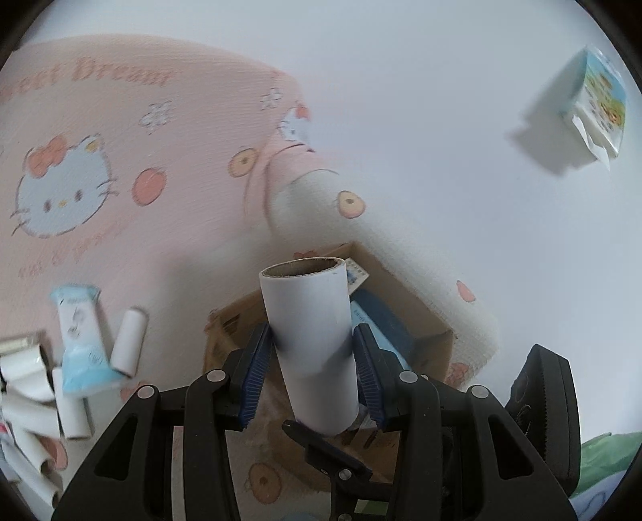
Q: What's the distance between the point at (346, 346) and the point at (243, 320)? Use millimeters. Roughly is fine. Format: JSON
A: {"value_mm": 151}
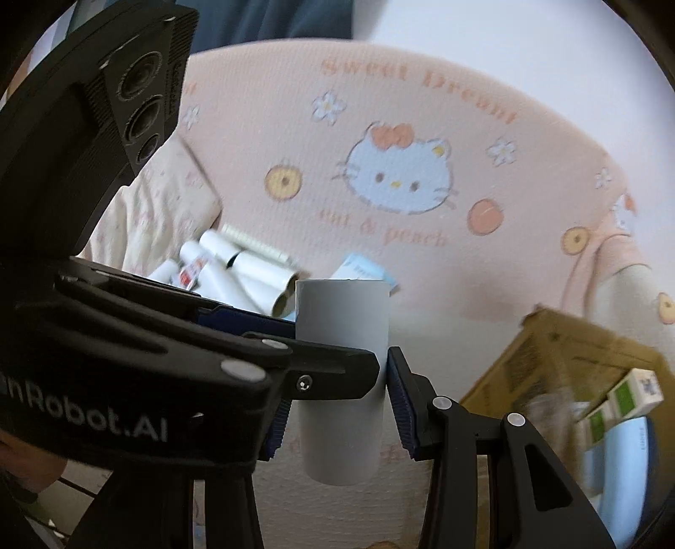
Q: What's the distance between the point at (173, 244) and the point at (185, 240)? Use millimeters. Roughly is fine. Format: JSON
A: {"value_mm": 25}
